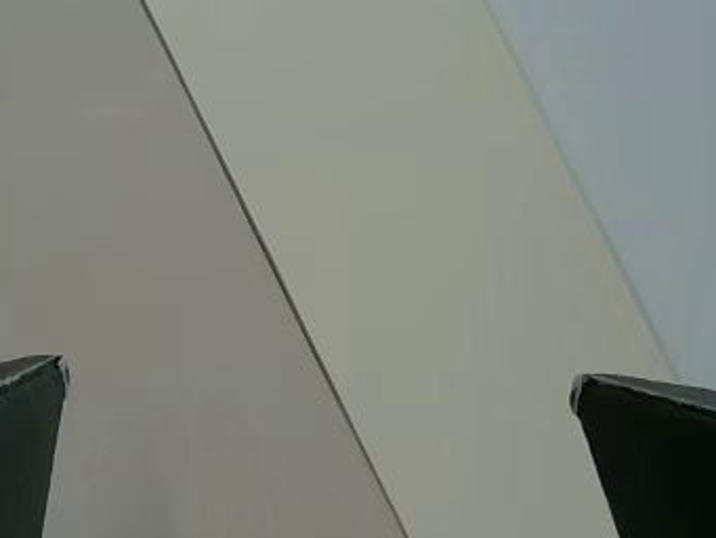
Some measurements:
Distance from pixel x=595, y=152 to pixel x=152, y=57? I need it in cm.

Best guess: 33.6 cm.

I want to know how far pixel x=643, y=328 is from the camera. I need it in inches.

Roughly 21.9 in.

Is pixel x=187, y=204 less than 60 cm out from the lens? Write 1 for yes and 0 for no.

1

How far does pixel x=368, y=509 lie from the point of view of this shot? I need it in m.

0.263 m from the camera.

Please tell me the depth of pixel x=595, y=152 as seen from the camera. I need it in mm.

541 mm from the camera.

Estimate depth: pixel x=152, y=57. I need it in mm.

The depth is 284 mm.

